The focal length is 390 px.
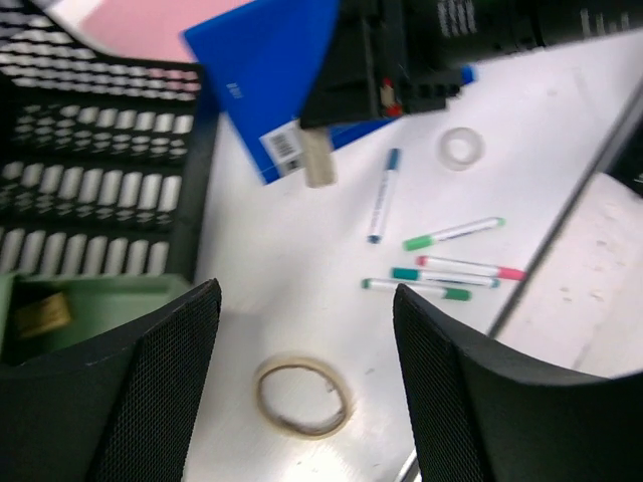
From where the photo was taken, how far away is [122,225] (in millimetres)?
450

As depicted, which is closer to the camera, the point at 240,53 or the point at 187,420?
the point at 187,420

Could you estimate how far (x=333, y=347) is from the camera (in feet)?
1.424

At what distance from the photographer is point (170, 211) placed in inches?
18.02

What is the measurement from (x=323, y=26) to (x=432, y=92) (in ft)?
1.223

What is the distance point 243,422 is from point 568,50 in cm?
63.7

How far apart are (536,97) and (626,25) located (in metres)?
0.413

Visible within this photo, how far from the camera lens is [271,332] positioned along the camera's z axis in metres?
0.435

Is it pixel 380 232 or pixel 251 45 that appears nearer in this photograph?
pixel 380 232

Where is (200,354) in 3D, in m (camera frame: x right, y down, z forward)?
(-0.039, 0.037, 0.129)

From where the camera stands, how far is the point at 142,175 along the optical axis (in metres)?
0.468

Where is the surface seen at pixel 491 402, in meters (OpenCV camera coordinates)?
(0.028, 0.026, 0.064)

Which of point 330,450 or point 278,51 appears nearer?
point 330,450

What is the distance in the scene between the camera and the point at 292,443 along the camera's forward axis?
40.9cm

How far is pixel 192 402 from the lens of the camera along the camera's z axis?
12.2 cm

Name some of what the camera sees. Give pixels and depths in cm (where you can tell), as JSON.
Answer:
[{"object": "eraser", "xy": [318, 166], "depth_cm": 29.4}, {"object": "tan tape ring", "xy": [302, 397]}]

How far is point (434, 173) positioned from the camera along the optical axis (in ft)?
1.602

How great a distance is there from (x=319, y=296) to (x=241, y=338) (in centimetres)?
9.8
